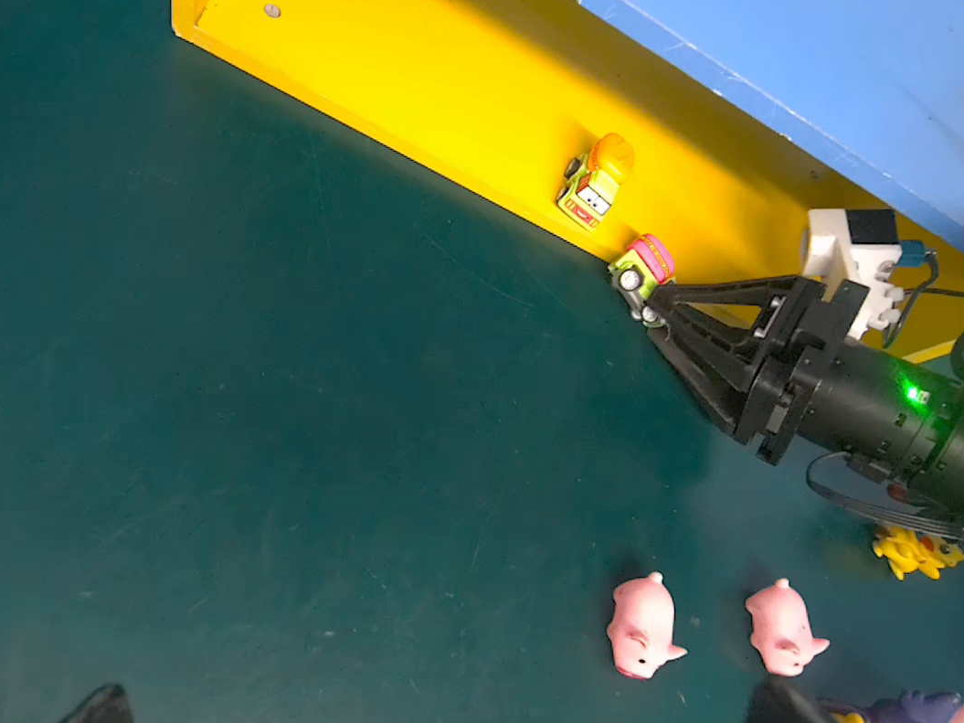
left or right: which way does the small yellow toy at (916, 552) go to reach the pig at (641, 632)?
Left.
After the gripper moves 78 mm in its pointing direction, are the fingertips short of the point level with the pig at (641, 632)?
Yes.
